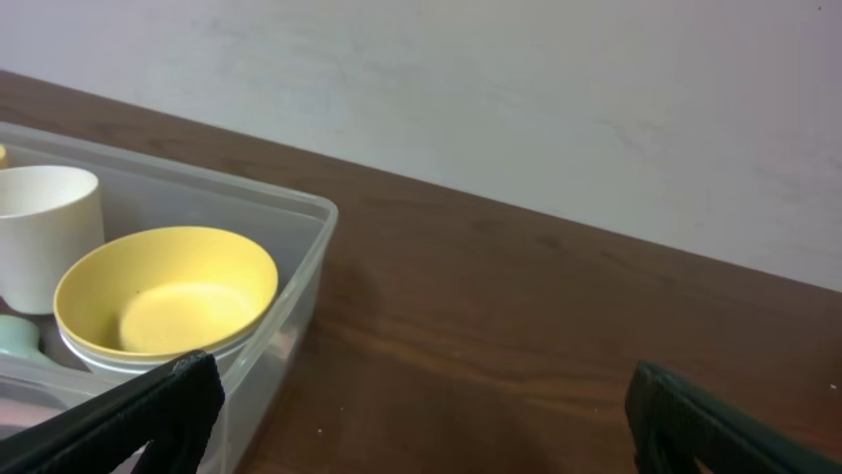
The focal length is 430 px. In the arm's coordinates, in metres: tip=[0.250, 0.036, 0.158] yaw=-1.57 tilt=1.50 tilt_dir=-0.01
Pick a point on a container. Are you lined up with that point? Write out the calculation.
Container: pixel (162, 192)
Spot straight below the gripper: below the image
Gap right in the image ≈ -0.181 m
Gap up in the image ≈ 0.225 m
Image right, in the arm's axes = (cos(yaw), sin(yaw)) = (cos(-1.57), sin(-1.57)) = (0.001, -1.000)
Image up, in the arm's axes = (-sin(yaw), cos(yaw)) = (1.000, 0.001)
Move = gap right × image right + gap up × image up = -0.181 × (0.001, -1.000) + 0.225 × (1.000, 0.001) = (0.225, 0.181) m
Target = tip + move = (0.250, 0.036) + (0.225, 0.181) = (0.475, 0.217) m
Distance to move = √(0.225² + 0.181²) = 0.289 m
Lined up (within 0.02 m)? 0.289 ≥ 0.02, so no
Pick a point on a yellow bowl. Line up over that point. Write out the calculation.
Yellow bowl: pixel (167, 291)
Spot straight below the gripper: below the image
Gap right in the image ≈ -0.153 m
Gap up in the image ≈ 0.165 m
Image right, in the arm's axes = (cos(yaw), sin(yaw)) = (cos(-1.57), sin(-1.57)) = (0.001, -1.000)
Image up, in the arm's axes = (-sin(yaw), cos(yaw)) = (1.000, 0.001)
Move = gap right × image right + gap up × image up = -0.153 × (0.001, -1.000) + 0.165 × (1.000, 0.001) = (0.165, 0.153) m
Target = tip + move = (0.250, 0.036) + (0.165, 0.153) = (0.415, 0.189) m
Distance to move = √(0.165² + 0.153²) = 0.225 m
Lined up before moving (within 0.02 m)? 0.225 ≥ 0.02, so no
